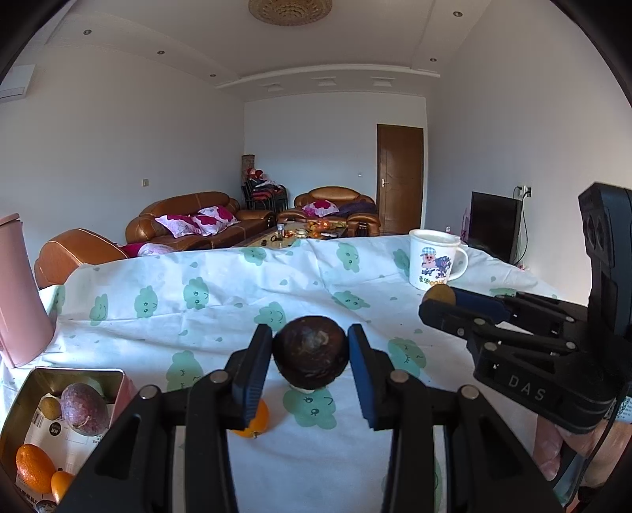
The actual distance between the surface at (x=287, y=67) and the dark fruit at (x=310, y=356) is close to 4.21 meters.
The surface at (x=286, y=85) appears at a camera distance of 3.35 meters.
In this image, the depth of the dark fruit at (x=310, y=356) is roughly 0.11 meters.
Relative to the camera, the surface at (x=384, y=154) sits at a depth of 3.85 meters.
